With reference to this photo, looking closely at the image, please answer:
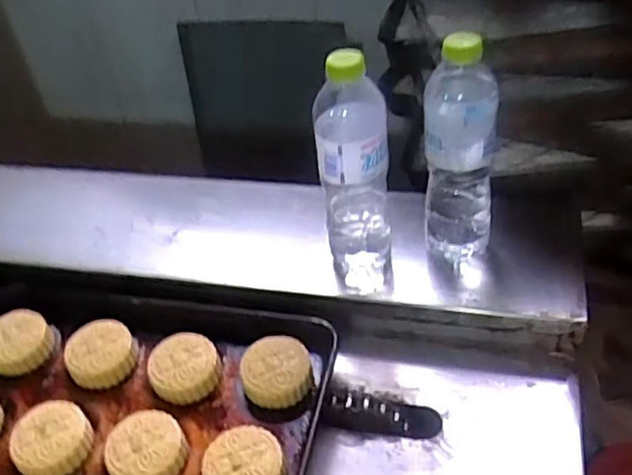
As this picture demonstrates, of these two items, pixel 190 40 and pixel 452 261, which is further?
pixel 190 40

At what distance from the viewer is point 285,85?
1.282 meters

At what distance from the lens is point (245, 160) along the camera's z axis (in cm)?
145.3

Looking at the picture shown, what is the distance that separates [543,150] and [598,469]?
18.70 inches

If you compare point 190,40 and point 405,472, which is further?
point 190,40

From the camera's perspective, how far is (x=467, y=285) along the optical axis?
666 mm

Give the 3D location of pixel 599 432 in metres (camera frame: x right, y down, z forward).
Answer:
(0.420, 0.289, 0.970)

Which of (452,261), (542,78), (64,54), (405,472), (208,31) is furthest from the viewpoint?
(64,54)

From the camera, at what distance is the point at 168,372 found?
616 millimetres

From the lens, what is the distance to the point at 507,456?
0.568 meters

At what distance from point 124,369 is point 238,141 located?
0.851m

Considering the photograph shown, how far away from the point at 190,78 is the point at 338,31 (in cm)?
34.9

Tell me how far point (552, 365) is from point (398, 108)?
0.431m

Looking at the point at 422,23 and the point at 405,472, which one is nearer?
the point at 405,472

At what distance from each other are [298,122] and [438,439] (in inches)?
35.02

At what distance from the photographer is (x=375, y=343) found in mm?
688

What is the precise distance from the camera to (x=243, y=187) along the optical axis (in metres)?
0.796

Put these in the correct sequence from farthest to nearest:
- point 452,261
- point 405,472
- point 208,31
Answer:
1. point 208,31
2. point 452,261
3. point 405,472

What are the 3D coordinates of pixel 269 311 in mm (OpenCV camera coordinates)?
(-47, 75, 659)

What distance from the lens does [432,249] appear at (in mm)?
666

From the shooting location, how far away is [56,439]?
0.576 m

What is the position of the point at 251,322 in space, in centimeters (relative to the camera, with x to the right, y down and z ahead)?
(-6.5, 8.5, 65.9)

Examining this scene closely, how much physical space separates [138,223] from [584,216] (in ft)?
1.888
